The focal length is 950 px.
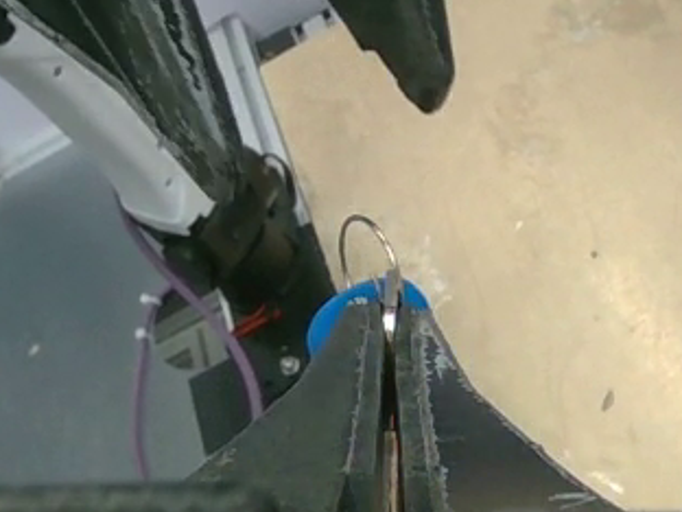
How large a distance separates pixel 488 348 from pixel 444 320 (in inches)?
1.60

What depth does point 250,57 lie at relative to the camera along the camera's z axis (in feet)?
2.88

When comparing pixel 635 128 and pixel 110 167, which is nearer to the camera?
pixel 110 167

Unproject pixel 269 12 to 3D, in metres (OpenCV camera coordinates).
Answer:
(-0.068, -0.236, 0.913)

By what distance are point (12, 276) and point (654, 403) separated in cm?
56.8

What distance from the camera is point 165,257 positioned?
643 mm

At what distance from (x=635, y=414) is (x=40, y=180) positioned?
0.59 metres

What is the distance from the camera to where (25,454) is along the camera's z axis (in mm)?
759

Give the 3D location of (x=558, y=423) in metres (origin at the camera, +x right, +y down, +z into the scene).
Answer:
(0.138, 0.105, 0.597)

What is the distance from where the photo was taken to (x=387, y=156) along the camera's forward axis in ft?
2.49

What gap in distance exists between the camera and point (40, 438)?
2.489 feet

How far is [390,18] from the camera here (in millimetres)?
164

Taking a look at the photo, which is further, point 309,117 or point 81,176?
point 81,176

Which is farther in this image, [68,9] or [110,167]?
[110,167]

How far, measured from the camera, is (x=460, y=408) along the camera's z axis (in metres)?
0.10

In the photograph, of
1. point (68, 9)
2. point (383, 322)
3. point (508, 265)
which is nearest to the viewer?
point (383, 322)

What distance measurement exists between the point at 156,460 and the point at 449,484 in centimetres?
65.2

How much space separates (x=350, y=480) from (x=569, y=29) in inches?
27.98

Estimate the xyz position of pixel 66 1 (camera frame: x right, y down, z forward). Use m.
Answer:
(-0.048, -0.044, 0.166)

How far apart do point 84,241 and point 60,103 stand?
345mm

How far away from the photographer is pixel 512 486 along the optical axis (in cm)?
8.0

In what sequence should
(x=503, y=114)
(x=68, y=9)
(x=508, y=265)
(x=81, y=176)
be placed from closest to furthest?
(x=68, y=9)
(x=508, y=265)
(x=503, y=114)
(x=81, y=176)

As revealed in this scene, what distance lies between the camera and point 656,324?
0.60 meters
